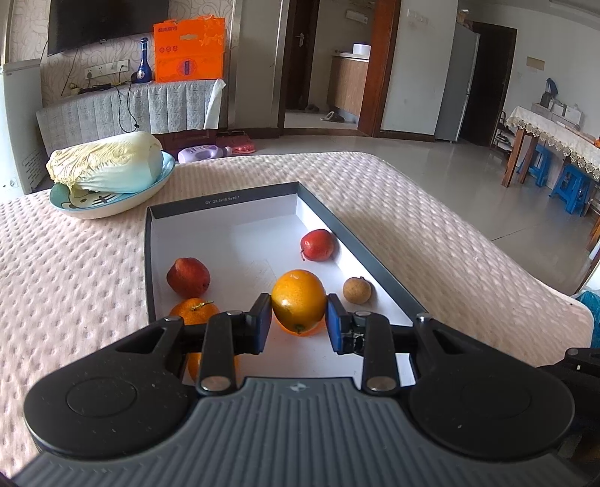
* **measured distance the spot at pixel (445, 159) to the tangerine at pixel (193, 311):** 280.6 cm
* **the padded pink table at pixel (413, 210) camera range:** 38.3 cm
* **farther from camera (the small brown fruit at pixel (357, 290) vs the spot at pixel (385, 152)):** The spot at pixel (385, 152)
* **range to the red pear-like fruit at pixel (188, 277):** 20.2 cm
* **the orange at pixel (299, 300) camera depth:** 13.6 cm
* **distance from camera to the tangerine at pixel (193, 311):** 17.1 cm
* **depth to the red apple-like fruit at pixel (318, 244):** 25.6 cm
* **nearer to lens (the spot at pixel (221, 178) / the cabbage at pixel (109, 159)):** The cabbage at pixel (109, 159)
